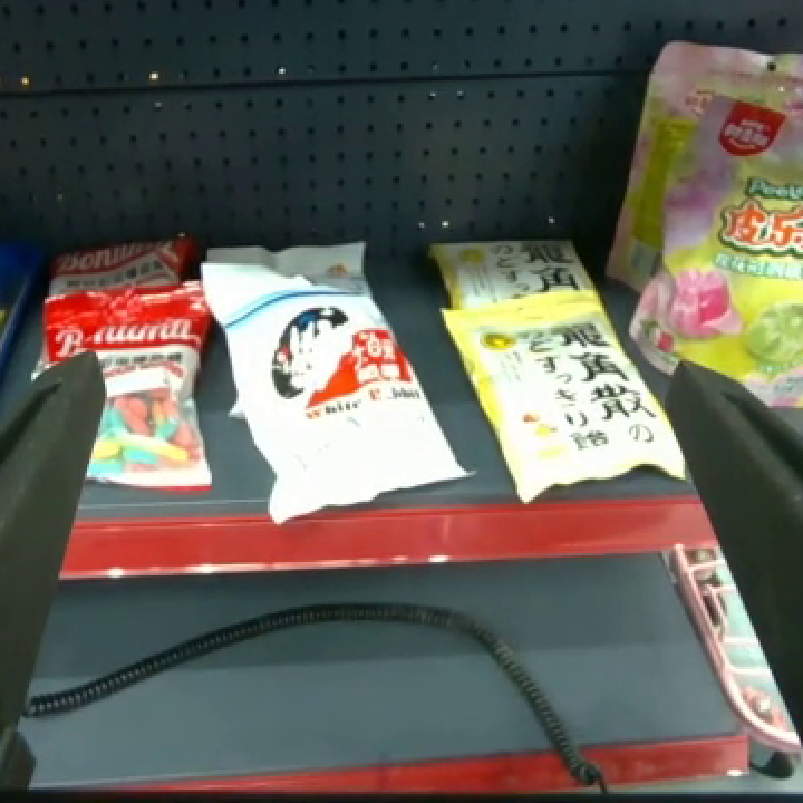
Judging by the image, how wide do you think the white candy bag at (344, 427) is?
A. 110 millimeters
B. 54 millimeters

A.

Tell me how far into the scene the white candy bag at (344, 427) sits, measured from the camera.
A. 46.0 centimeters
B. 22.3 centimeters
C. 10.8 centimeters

A.

